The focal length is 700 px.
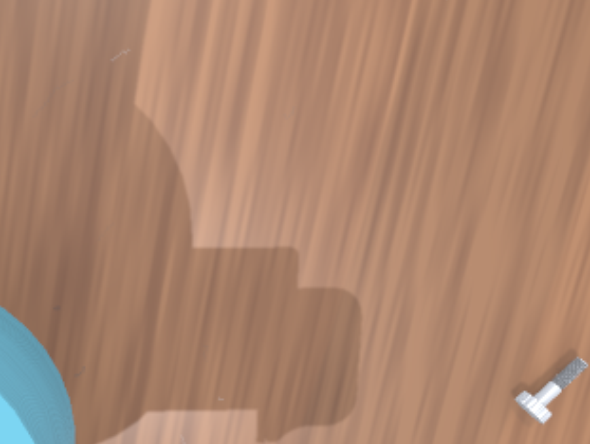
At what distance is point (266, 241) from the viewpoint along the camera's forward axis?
19.2 cm

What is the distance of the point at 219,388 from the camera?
193 millimetres

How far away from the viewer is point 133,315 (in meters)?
0.187

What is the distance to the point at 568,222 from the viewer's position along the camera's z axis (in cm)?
21.0

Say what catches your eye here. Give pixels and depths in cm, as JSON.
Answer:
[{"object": "bolt", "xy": [551, 391], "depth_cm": 20.7}]

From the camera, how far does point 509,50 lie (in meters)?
0.201

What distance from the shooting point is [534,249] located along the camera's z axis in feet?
0.683

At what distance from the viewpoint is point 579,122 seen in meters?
0.207

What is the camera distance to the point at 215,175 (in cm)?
18.8
